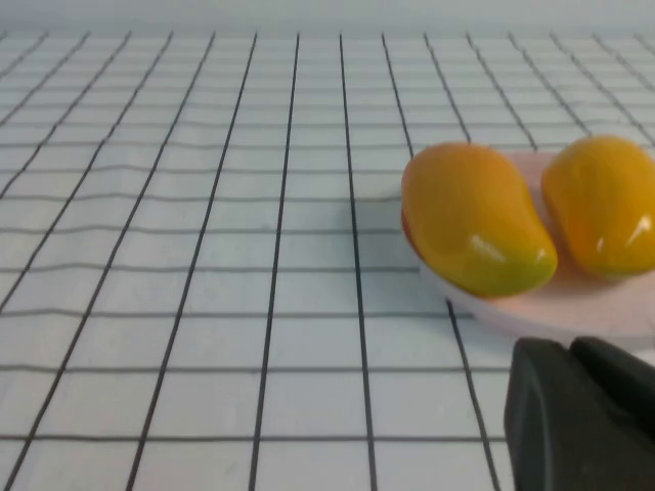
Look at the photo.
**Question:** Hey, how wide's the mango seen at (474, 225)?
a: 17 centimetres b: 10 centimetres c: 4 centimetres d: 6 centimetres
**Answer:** d

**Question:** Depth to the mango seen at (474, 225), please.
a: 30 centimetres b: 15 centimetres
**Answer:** a

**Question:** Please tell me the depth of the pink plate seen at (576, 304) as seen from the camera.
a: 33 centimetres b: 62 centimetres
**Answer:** a

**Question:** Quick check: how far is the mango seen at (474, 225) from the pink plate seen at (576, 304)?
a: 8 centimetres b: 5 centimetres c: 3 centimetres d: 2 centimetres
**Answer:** a

